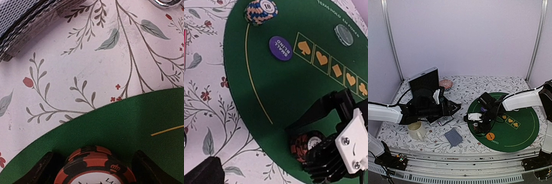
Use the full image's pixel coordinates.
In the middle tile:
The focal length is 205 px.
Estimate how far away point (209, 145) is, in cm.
20.4
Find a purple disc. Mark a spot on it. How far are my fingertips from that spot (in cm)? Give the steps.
Where the fingertips would meet: pixel (306, 170), depth: about 9.4 cm
Purple disc: pixel (280, 47), depth: about 34.2 cm
Forward = object depth - fingertip depth = 34.2 - 9.4 = 24.8 cm
Right of the fingertips: about -4.3 cm
Down from the fingertips: about -8.6 cm
Total distance = sqrt(forward^2 + right^2 + down^2) = sqrt(24.8^2 + (-4.3)^2 + (-8.6)^2) = 26.6 cm
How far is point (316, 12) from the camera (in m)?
0.478
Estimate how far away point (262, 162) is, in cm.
23.8
